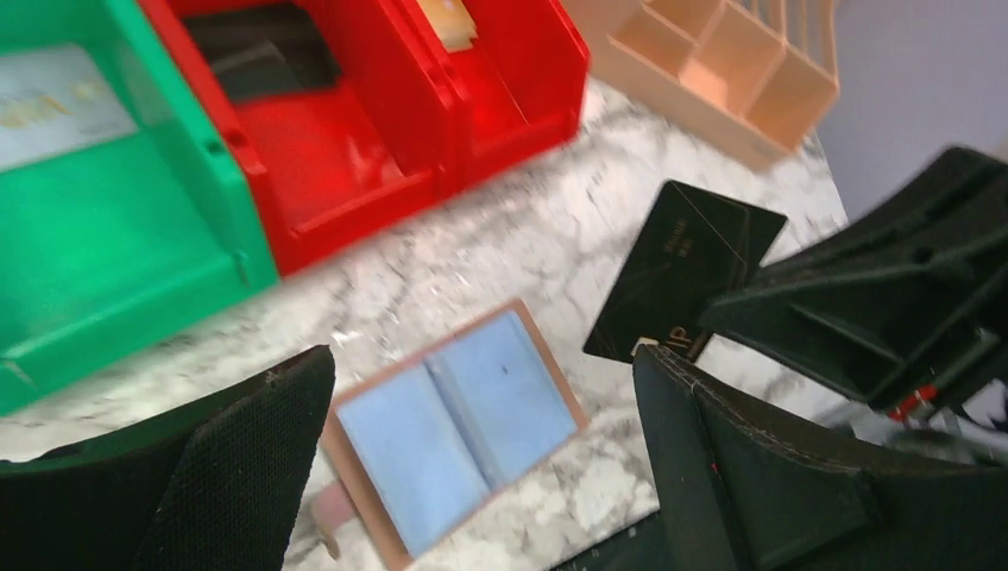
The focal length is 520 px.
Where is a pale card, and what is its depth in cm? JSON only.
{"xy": [48, 107], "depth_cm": 25.8}
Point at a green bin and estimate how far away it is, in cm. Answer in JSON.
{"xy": [143, 297], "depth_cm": 22.4}
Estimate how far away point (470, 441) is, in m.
0.320
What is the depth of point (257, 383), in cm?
10.8
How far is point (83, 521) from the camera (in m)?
0.060
